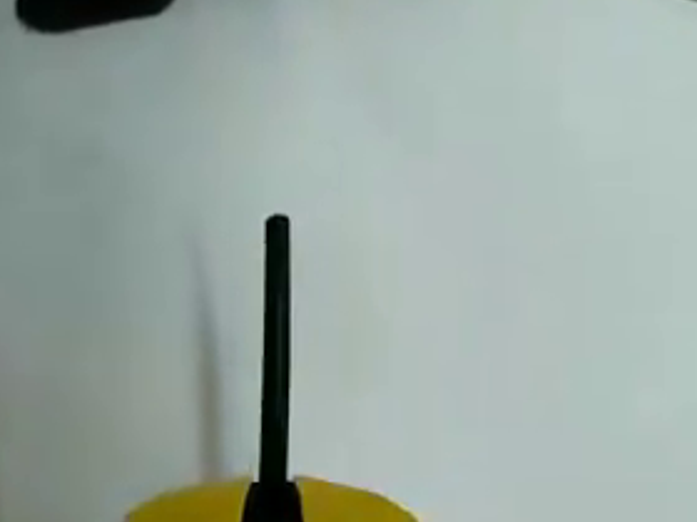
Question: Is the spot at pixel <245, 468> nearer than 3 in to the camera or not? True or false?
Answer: False

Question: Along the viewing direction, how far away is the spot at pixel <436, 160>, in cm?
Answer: 23.8 cm

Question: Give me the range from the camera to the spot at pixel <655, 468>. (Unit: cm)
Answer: 17.8 cm

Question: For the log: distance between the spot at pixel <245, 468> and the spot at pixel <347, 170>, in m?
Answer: 0.129 m

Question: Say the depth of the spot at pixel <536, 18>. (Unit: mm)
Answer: 336 mm

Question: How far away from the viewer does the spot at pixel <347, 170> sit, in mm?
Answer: 224 mm

